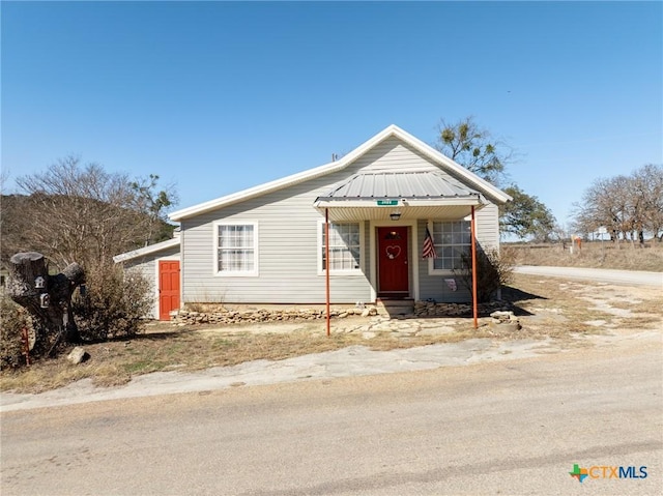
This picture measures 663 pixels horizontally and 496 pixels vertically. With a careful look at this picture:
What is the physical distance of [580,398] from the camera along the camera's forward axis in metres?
4.34

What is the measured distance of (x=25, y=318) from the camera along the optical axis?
21.2 ft

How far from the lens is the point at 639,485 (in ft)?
8.92

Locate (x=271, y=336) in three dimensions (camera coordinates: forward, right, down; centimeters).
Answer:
(871, -137, 203)

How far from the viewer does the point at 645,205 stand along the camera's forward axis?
1560 inches

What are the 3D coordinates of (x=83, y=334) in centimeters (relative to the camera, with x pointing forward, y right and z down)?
(750, -492, 172)

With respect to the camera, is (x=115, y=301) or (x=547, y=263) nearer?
(x=115, y=301)

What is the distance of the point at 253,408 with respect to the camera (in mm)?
4488

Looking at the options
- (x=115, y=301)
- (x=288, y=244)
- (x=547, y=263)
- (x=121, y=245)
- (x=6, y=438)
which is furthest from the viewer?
(x=547, y=263)

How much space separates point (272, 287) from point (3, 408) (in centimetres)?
717

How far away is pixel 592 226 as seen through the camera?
43.7 meters

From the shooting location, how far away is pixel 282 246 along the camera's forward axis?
37.9 ft

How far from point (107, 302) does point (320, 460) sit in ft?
21.0

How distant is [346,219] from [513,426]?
318 inches

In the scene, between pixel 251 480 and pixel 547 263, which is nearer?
pixel 251 480

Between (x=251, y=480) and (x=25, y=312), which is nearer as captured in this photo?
(x=251, y=480)

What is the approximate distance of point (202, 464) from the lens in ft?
10.6

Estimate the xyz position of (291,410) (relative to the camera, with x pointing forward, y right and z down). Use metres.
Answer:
(4.37, -0.46, 1.88)

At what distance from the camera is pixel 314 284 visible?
1147 centimetres

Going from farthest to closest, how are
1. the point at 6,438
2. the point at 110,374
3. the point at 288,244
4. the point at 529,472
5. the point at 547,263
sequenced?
the point at 547,263 > the point at 288,244 > the point at 110,374 > the point at 6,438 > the point at 529,472

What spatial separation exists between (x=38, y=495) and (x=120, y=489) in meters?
0.63

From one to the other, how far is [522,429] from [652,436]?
1069 mm

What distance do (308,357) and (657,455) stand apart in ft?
15.8
